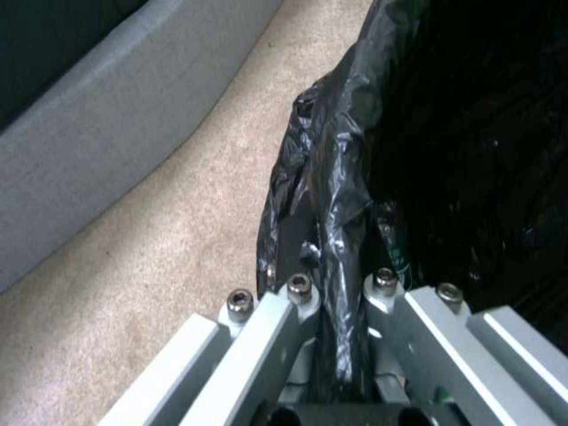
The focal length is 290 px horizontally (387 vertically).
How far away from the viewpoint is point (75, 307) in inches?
18.12

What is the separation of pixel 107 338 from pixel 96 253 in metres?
0.129

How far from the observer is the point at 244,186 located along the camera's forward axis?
1.667 ft

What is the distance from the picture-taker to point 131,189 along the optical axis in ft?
1.786

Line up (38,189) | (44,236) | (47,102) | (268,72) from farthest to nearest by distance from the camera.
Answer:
(268,72) > (44,236) > (38,189) > (47,102)

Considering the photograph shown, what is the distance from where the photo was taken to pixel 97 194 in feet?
1.653

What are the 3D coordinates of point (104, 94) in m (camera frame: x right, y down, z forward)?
(-0.268, -0.139, 0.423)

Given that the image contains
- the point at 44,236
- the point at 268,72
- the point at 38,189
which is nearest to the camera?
the point at 38,189

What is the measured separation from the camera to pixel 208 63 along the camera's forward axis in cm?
55.1

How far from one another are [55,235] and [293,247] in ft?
1.799

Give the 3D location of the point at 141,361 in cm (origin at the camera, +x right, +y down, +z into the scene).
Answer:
(-20.3, 15.1, 40.4)

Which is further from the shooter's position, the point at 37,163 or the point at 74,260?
the point at 74,260

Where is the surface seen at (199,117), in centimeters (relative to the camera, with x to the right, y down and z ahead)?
(-17.2, -15.5, 58.4)

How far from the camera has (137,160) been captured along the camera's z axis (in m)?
0.520

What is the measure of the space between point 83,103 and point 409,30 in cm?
45.6

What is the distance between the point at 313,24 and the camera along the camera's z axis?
67.8 centimetres

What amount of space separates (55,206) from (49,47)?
0.630 feet

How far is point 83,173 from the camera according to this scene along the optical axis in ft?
1.521

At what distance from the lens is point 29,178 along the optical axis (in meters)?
0.411

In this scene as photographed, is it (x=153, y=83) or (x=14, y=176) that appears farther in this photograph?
(x=153, y=83)

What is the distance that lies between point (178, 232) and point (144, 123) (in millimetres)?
153

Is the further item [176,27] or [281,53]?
[281,53]

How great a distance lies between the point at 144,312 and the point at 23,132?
0.243 metres
